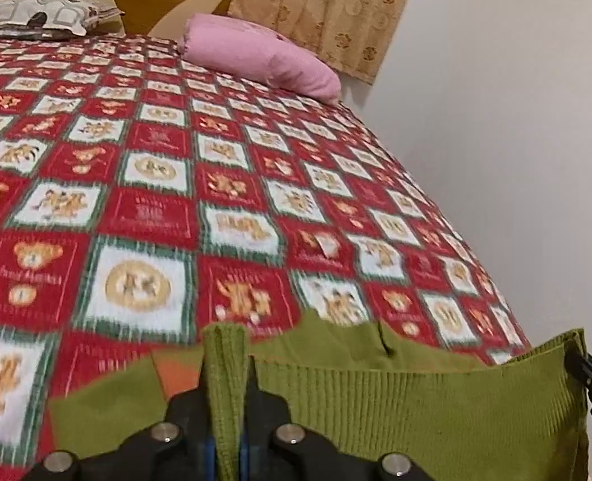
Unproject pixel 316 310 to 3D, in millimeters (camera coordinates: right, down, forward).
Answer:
(18, 59, 286)

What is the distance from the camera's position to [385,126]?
185.8 cm

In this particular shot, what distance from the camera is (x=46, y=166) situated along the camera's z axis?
29.9 centimetres

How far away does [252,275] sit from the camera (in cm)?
30.7

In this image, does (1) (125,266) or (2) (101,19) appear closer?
(1) (125,266)

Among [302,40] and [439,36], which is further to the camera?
[439,36]

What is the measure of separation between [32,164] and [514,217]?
169.6 centimetres

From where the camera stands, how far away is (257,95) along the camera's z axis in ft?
2.865

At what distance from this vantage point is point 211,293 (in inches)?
10.61

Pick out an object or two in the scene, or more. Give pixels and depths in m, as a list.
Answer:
- green knit sweater [405, 401]: 0.177 m
- pink pillow [265, 55]: 0.959 m
- printed pillow [35, 13]: 0.712 m
- bed [136, 165]: 0.365 m

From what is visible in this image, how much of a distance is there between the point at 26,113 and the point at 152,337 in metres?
0.435

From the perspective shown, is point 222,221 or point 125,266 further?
point 222,221

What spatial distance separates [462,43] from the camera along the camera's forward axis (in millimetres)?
1593

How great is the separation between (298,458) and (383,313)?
1.003 ft

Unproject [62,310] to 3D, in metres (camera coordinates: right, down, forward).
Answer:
(-0.157, 0.045, 0.190)

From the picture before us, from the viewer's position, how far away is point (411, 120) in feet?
6.124

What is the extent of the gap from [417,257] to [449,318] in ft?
0.332

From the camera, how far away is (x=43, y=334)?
170 mm
